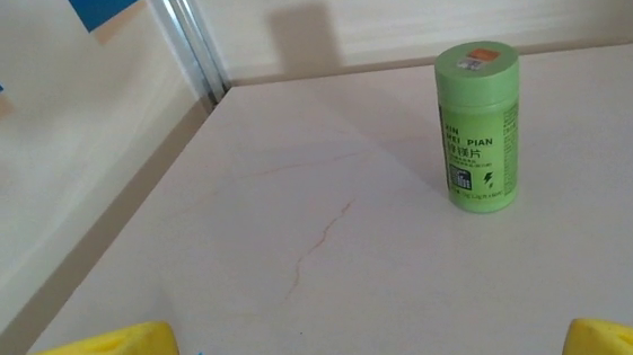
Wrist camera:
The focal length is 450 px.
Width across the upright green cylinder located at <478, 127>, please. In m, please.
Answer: ~0.046 metres
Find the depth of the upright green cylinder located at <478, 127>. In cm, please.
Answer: ~26.6 centimetres
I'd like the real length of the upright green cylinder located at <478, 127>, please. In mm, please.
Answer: ~114 millimetres
